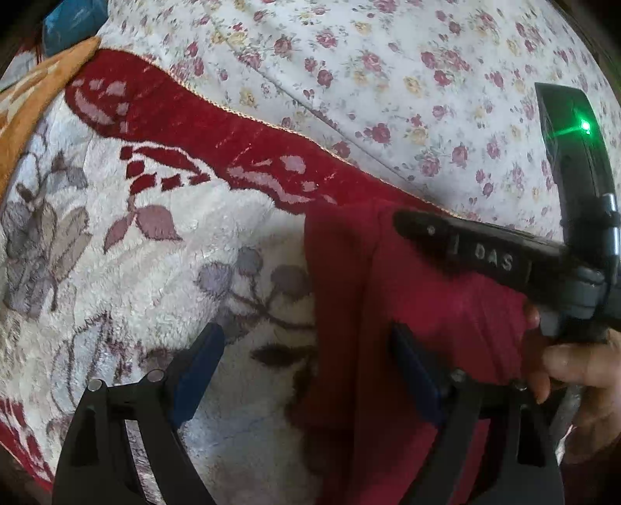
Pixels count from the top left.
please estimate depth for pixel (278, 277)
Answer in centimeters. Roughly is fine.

15 cm

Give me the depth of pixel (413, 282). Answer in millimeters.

132 mm

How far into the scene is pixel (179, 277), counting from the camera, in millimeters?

131 mm

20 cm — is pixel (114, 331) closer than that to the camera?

yep

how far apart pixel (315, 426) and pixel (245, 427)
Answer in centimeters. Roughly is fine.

4 cm

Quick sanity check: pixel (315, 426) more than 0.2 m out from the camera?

nope

